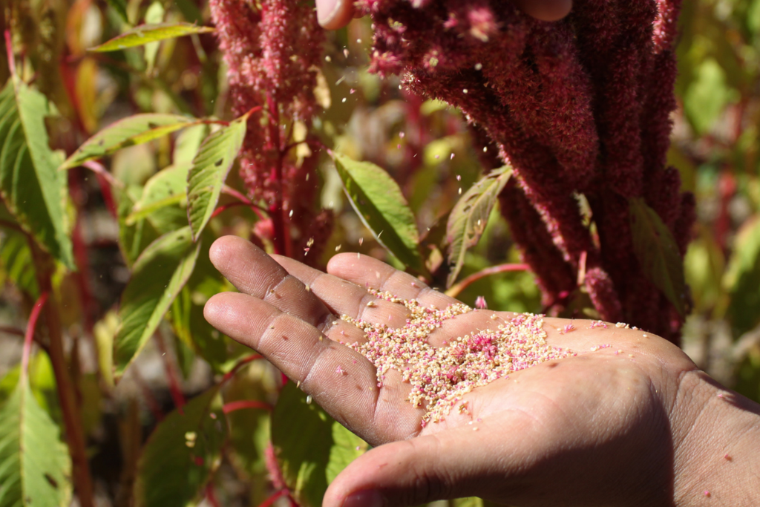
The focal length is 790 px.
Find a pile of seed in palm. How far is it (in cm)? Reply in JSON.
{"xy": [455, 354], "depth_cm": 33.0}
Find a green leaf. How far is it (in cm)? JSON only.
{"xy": [152, 292], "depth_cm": 33.7}
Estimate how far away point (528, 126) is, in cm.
30.0
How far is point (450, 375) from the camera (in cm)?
31.6
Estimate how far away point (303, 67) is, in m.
0.325
